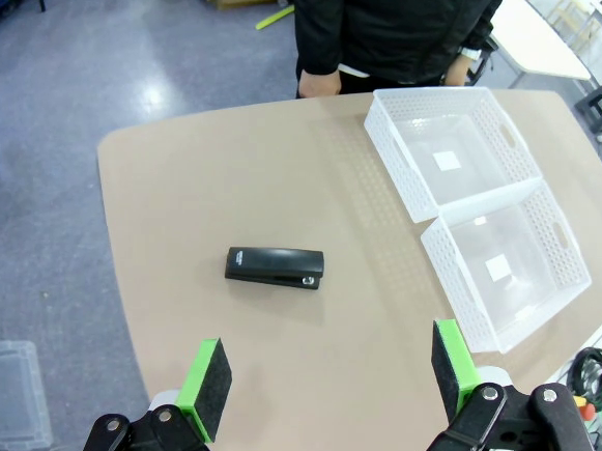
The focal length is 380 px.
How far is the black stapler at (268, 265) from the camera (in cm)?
43.8
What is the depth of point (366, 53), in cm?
71.6
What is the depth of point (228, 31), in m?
1.926
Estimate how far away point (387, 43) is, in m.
0.677
